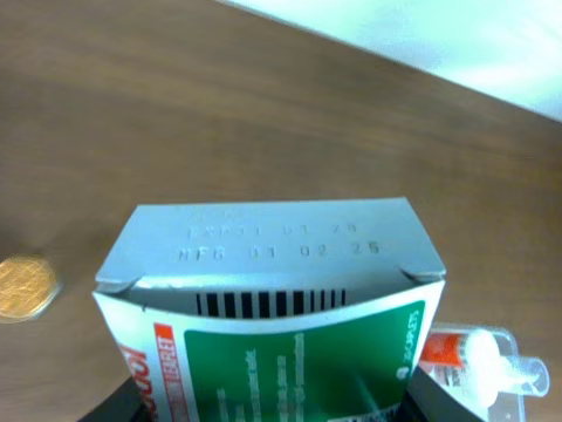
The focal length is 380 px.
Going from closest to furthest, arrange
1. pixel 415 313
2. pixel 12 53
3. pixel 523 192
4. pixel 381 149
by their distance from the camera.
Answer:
pixel 415 313
pixel 12 53
pixel 381 149
pixel 523 192

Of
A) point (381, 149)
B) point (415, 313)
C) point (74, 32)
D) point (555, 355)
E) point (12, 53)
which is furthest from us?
point (555, 355)

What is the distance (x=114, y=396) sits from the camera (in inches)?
2.43

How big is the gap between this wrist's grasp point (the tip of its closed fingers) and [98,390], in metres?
0.28

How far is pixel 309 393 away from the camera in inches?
2.40

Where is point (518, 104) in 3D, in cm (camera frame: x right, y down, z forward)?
(41.1, -18.3, 65.2)

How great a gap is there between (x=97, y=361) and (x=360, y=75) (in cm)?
44.6

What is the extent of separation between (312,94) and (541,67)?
1.167ft

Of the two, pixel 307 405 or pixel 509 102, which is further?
pixel 509 102

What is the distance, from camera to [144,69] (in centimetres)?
38.1

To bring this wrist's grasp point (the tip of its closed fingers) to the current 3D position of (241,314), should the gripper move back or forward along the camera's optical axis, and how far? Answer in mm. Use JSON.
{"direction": "back", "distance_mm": 37}

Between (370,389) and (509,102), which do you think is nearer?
(370,389)

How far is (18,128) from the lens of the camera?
32.1 cm

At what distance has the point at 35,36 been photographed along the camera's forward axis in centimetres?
34.3

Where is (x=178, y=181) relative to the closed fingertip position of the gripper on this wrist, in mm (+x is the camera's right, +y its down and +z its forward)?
(-99, -63, 276)

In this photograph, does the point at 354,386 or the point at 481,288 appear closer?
the point at 354,386

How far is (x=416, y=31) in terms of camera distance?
483 millimetres

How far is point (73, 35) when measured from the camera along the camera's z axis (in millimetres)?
358

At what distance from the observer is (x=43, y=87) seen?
336 millimetres

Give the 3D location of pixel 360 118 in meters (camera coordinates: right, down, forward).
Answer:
(0.103, -0.119, 0.493)

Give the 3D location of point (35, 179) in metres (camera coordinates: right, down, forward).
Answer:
(-0.206, -0.026, 0.318)

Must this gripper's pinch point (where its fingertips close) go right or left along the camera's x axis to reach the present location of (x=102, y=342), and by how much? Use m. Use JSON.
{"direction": "left", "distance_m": 0.147}

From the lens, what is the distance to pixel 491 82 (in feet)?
1.92

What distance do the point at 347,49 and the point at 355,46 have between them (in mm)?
16

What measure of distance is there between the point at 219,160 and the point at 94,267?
0.514 ft

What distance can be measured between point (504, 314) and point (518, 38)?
37.2 centimetres

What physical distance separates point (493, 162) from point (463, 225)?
0.14m
